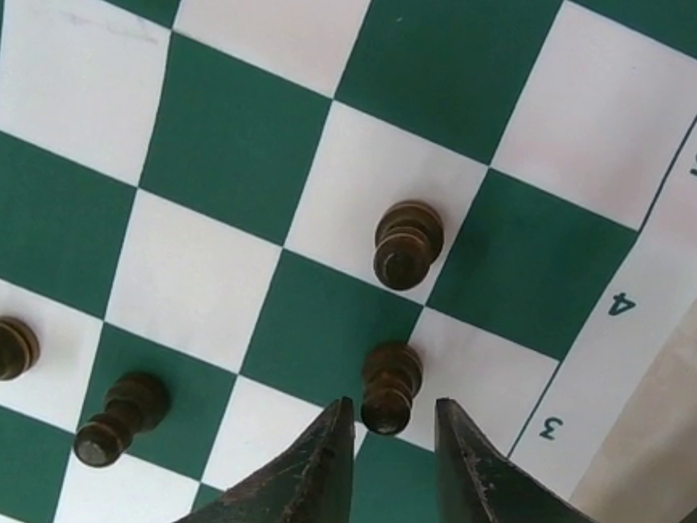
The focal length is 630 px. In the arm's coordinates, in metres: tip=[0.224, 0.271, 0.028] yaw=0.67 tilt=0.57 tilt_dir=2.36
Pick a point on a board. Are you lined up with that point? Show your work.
Board: at (158, 137)
Going straight down, the gripper lands at: (394, 412)
Gap right in the picture: about -0.056 m
Gap up in the picture: about 0.062 m
Picture right, in the arm's axes = (cos(yaw), sin(yaw)) = (cos(0.67), sin(0.67)) = (0.784, 0.621)
Picture up, in the arm's axes = (-sin(yaw), cos(yaw)) = (-0.621, 0.784)
Move = gap right * picture right + gap up * picture up = -0.056 * (0.784, 0.621) + 0.062 * (-0.621, 0.784) = (-0.082, 0.014) m
New position = tip + move = (0.224, 0.271) + (-0.082, 0.014) = (0.142, 0.285) m
Length of the move = sqrt((-0.082)^2 + 0.014^2) = 0.083 m
Lined up (within 0.02 m)? 0.083 >= 0.02, so no
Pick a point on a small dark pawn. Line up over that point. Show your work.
Small dark pawn: at (137, 403)
Going straight down, the gripper lands at: (394, 412)
Gap right in the picture: about -0.065 m
Gap up in the picture: about -0.002 m
Picture right, in the arm's axes = (cos(yaw), sin(yaw)) = (cos(0.67), sin(0.67)) = (0.784, 0.621)
Picture up, in the arm's axes = (-sin(yaw), cos(yaw)) = (-0.621, 0.784)
Move = gap right * picture right + gap up * picture up = -0.065 * (0.784, 0.621) + (-0.002) * (-0.621, 0.784) = (-0.050, -0.042) m
New position = tip + move = (0.224, 0.271) + (-0.050, -0.042) = (0.174, 0.229) m
Length of the move = sqrt((-0.050)^2 + (-0.042)^2) = 0.065 m
Lined up before the move (within 0.02 m)? 0.065 >= 0.02, so no
